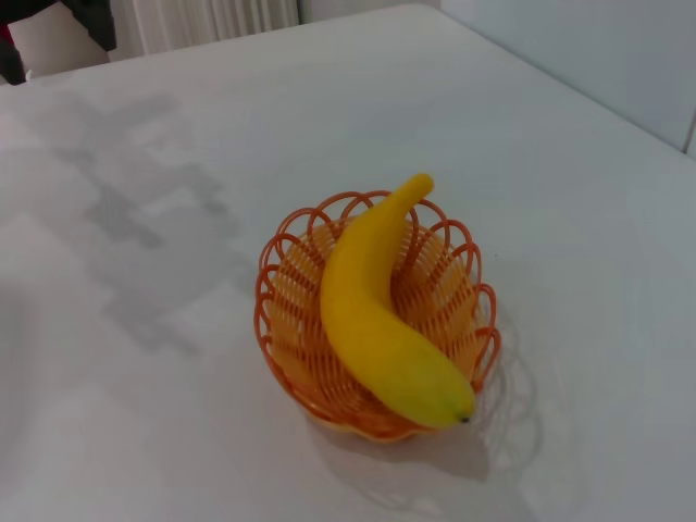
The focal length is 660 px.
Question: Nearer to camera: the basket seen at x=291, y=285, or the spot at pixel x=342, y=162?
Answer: basket seen at x=291, y=285

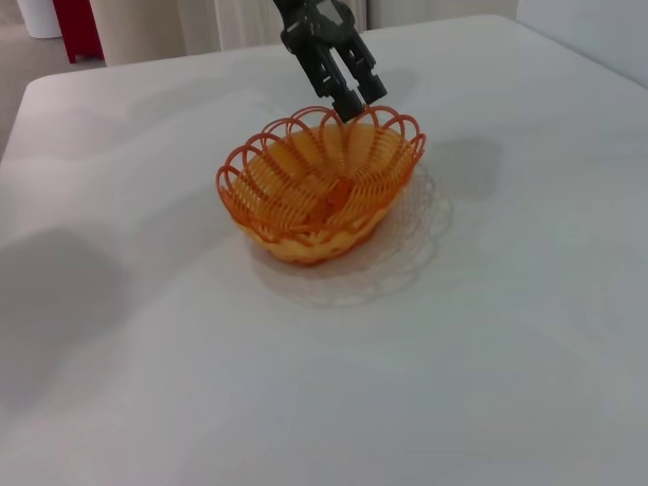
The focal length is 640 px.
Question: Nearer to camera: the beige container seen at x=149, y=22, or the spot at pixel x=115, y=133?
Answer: spot at pixel x=115, y=133

